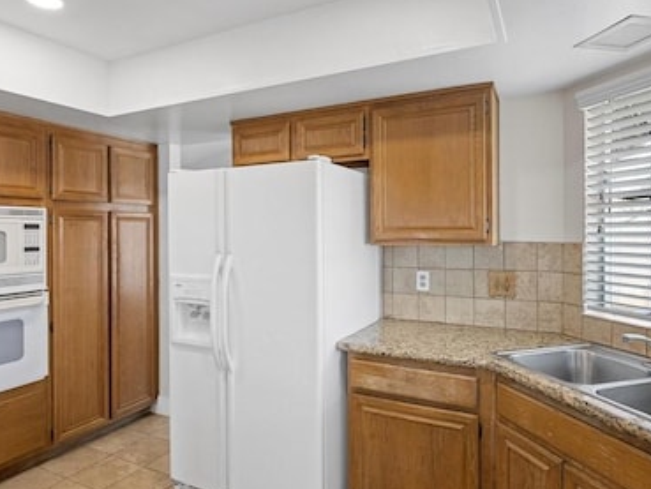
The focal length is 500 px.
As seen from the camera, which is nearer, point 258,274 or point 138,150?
point 258,274

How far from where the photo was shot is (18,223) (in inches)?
110

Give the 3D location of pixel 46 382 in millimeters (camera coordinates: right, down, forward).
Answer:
(-1693, 829, 3025)

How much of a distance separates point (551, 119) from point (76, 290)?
2.98m

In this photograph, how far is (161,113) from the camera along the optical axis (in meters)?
2.76

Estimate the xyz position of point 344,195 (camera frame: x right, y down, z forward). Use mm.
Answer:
(94, -246, 2409)

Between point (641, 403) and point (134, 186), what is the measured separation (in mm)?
3286

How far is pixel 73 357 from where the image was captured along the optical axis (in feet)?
10.5

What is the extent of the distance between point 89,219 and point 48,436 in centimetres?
135

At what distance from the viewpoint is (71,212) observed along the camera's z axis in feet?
10.3

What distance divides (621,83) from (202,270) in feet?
6.83

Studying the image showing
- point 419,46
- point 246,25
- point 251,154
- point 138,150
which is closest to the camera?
point 419,46

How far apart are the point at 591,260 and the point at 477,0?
1.32 m

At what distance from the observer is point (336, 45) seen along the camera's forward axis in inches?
82.3

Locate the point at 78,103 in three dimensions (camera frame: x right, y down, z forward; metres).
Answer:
(-1.33, -0.76, 2.62)

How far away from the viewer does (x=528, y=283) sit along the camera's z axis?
2553 mm

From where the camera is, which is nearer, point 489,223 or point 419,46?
point 419,46

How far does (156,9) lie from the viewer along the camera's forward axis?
2.12m

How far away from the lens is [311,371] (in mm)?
2227

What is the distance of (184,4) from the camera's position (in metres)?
2.07

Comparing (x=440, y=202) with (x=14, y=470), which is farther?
(x=14, y=470)

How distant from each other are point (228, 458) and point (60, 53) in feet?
7.27

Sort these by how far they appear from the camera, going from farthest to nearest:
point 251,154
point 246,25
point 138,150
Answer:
point 138,150, point 251,154, point 246,25
